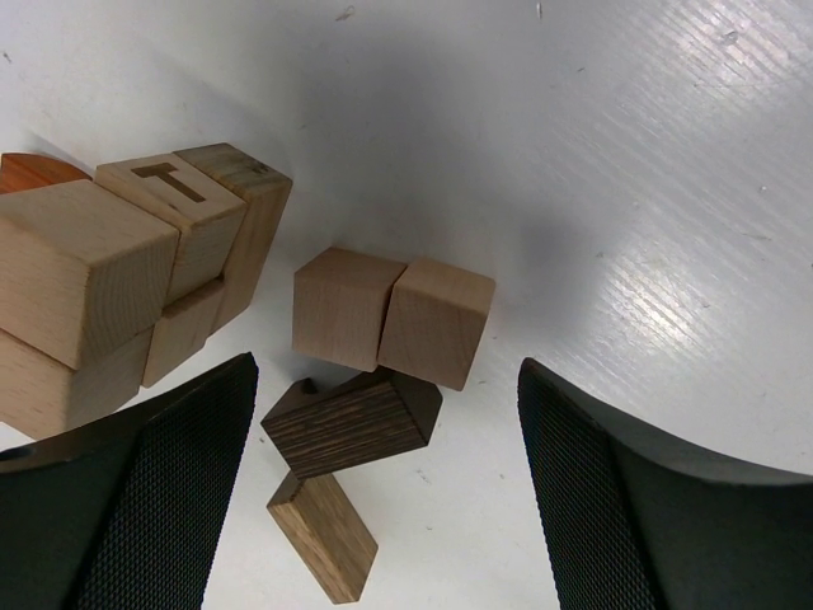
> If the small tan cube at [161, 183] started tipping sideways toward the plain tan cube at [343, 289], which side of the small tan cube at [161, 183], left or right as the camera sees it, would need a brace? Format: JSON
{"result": "right"}
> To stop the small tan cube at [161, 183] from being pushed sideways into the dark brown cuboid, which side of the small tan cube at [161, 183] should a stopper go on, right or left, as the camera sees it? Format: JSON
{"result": "right"}
